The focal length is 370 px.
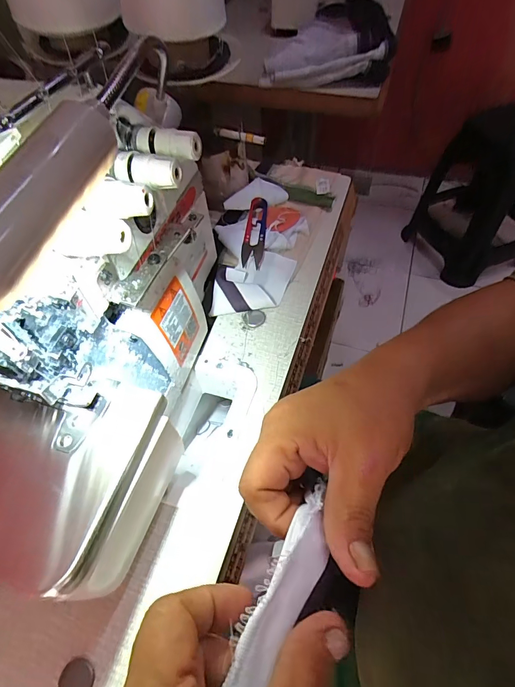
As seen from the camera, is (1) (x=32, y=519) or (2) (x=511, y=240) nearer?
(1) (x=32, y=519)

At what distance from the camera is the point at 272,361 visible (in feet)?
1.183

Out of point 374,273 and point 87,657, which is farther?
point 374,273

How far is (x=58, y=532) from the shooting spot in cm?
18.8

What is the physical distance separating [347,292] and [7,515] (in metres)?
1.324

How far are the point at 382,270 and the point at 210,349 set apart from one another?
1.315 meters

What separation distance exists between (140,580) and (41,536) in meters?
0.107

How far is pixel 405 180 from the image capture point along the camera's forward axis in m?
1.825

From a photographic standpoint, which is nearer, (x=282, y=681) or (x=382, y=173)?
(x=282, y=681)

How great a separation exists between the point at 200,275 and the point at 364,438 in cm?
25.8

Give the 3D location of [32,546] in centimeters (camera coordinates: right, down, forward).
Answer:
(-11.2, 10.1, 18.6)

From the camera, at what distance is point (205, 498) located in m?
0.294

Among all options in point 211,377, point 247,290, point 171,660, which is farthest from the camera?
point 247,290

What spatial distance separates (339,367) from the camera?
1.244m

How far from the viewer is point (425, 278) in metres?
1.445

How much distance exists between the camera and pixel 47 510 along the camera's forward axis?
0.639ft

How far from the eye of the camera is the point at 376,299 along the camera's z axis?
55.37 inches

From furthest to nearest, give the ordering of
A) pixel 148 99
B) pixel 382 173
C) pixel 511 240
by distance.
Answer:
pixel 382 173 → pixel 511 240 → pixel 148 99

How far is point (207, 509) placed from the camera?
11.44 inches

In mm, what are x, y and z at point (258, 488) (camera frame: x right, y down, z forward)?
(1, 76, 195)

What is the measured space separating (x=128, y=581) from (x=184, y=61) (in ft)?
1.464

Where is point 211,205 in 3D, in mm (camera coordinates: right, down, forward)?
(-61, -183, 497)

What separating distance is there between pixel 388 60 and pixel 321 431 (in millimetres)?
778
